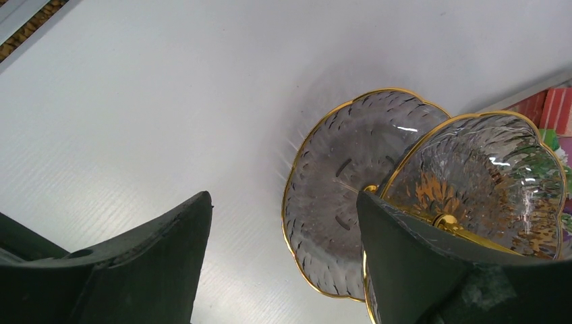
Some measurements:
Tell me how far into the scene the spot at (197,227) sits, measured from the camera. Tell me briefly.
=> Approximately 123 millimetres.
Could you estimate how far the spot at (354,35) is from the camera? Tell me briefly.
=> Looks like 311 millimetres.
Tell me: the spot at (237,41) or the spot at (456,64), which is nearer the camera? Answer in a sentence.
=> It looks like the spot at (237,41) is nearer.
